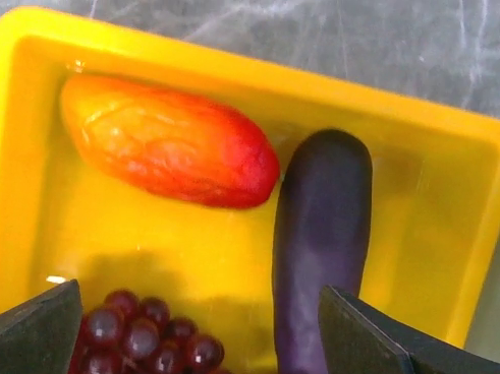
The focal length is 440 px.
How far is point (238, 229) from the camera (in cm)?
26.3
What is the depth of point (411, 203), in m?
0.269
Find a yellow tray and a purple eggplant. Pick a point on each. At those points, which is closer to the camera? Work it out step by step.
Yellow tray: at (60, 223), depth ≈ 25.3 cm
Purple eggplant: at (324, 200), depth ≈ 22.4 cm
Depths: 22.4 < 25.3
Answer: purple eggplant
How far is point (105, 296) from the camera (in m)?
0.262
